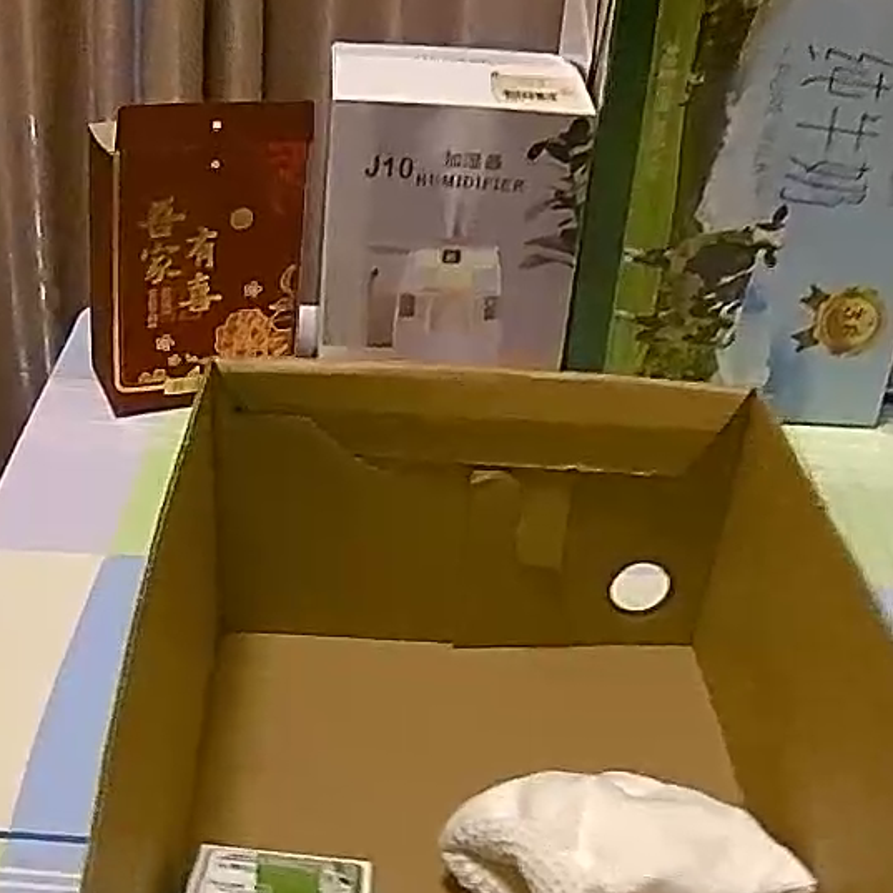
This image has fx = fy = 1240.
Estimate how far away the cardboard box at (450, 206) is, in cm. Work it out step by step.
Actual size: about 13.3 cm
Edges: (323, 198), (578, 214)
Size in pixels = sqrt((578 - 323)^2 + (214 - 198)^2) = 256 px
Distance from the camera = focal length * actual size / size in pixels = 1240 * 13.3 / 256 = 64.4 cm
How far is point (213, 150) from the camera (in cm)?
58.9
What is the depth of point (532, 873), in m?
0.39
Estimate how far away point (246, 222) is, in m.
0.62
